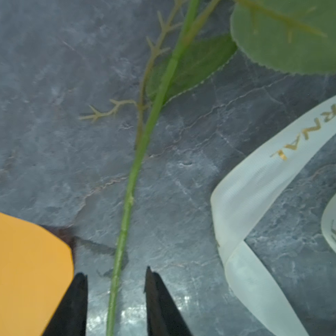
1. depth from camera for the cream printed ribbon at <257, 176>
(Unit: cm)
Around 13.4 centimetres.
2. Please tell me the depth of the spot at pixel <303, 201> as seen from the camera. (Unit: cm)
Approximately 14.4 centimetres.
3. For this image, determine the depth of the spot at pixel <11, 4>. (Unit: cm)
I'd say 12.3 centimetres.
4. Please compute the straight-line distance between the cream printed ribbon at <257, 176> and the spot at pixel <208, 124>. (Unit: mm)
Best guess: 36 millimetres.
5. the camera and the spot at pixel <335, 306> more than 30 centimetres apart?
Nope.
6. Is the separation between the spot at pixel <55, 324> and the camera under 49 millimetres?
Nope.
